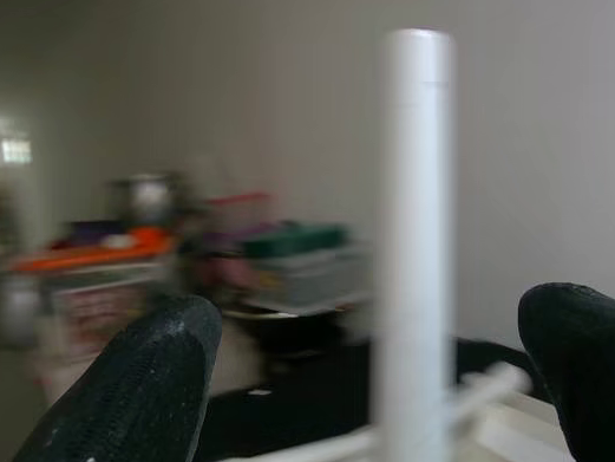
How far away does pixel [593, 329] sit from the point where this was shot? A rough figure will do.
7 centimeters
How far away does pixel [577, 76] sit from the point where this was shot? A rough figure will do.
81 centimeters
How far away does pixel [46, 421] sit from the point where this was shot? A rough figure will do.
6 centimeters
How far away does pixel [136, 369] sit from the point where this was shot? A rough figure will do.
7 centimeters
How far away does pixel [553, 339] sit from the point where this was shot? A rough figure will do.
8 centimeters
